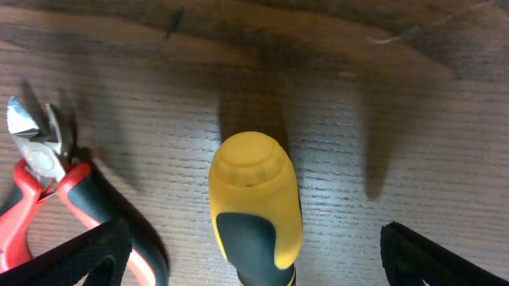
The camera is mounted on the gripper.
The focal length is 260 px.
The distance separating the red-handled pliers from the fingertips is 78 millimeters.
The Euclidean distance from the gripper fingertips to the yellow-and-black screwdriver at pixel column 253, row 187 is 37 millimeters.
